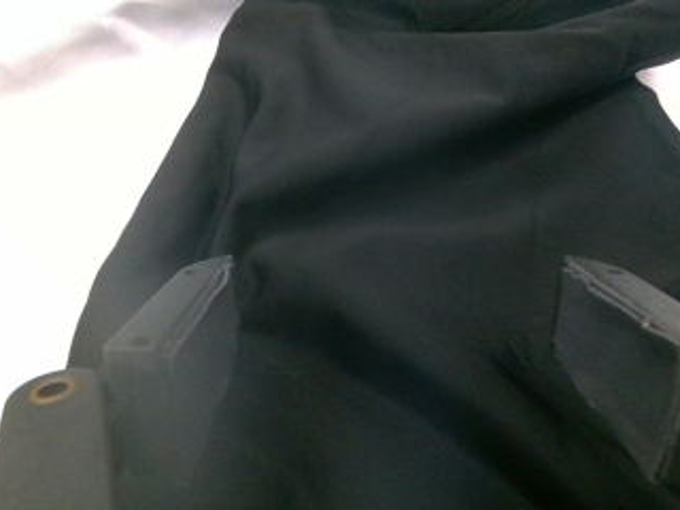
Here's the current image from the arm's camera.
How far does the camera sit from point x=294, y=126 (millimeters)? around 188 millimeters
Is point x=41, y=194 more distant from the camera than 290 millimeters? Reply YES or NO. NO
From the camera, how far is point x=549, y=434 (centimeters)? around 11.8 centimeters
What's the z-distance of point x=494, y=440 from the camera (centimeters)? around 11.8 centimeters
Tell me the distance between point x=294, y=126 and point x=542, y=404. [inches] around 5.3 inches
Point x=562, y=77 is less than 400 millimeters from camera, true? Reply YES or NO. YES
